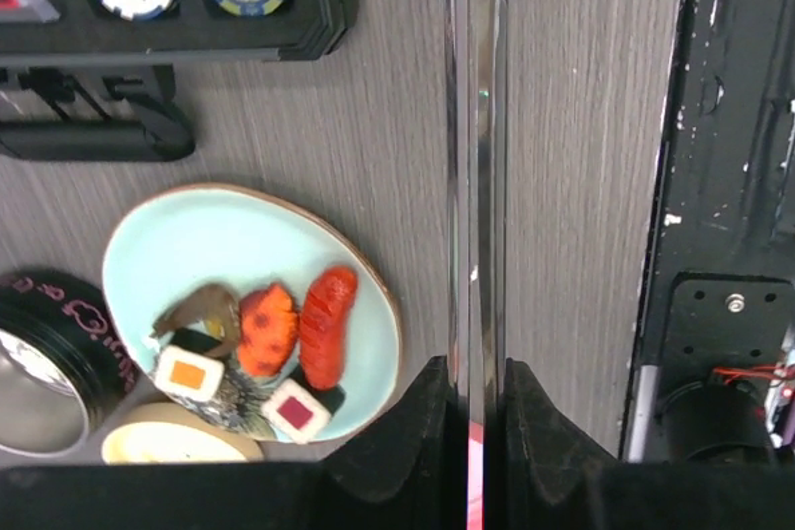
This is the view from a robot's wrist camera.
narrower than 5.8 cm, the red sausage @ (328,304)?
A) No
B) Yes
B) Yes

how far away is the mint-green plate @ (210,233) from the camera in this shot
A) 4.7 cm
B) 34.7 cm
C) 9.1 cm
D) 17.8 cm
B) 34.7 cm

